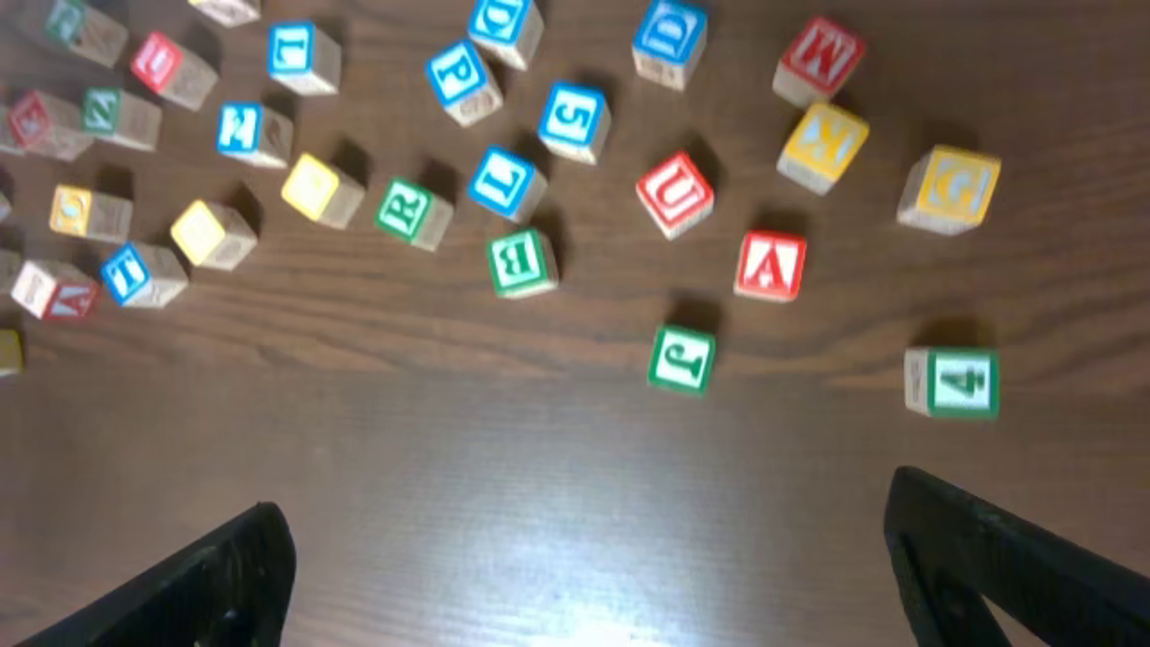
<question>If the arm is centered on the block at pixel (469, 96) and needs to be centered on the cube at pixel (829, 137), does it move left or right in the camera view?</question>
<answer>right</answer>
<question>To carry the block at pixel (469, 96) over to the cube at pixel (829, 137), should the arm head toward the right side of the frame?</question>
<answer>yes</answer>
